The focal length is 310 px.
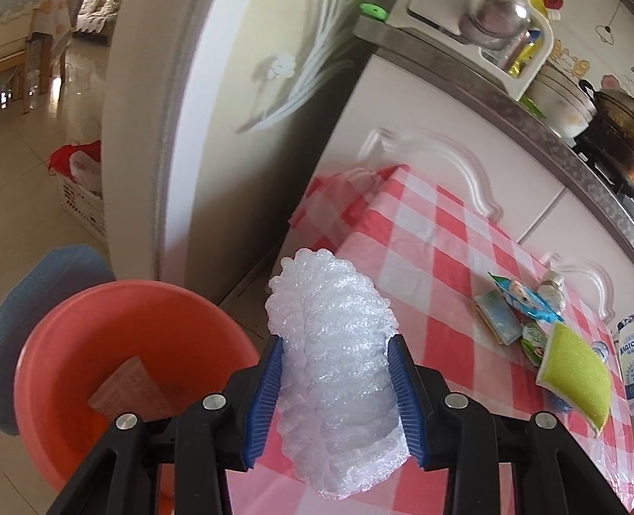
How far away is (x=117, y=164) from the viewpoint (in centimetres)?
37.4

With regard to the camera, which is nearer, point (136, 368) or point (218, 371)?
point (218, 371)

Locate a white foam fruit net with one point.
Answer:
(333, 375)

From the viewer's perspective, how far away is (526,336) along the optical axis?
0.26 metres

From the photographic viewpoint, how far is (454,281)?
0.31 metres

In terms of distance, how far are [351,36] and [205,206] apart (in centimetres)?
42.2

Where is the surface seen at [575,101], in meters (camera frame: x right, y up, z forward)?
(0.406, 0.258, 0.307)

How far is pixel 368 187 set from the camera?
51.5 centimetres

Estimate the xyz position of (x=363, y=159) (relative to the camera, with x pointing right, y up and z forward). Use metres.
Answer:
(0.081, 0.175, 0.522)

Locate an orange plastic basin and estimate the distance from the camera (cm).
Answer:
[105,375], 28.3 cm

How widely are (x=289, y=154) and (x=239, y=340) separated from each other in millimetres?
489

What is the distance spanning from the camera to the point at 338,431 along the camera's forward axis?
8.5cm

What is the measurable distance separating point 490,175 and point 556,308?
0.25m

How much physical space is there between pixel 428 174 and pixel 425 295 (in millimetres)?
294

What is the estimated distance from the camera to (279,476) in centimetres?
13.1

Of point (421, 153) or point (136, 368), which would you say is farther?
point (421, 153)

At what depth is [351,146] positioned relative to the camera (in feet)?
1.70

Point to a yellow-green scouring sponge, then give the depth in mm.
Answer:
[572, 375], 201 mm

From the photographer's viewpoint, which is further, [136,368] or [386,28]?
[386,28]

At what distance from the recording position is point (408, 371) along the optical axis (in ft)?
0.28
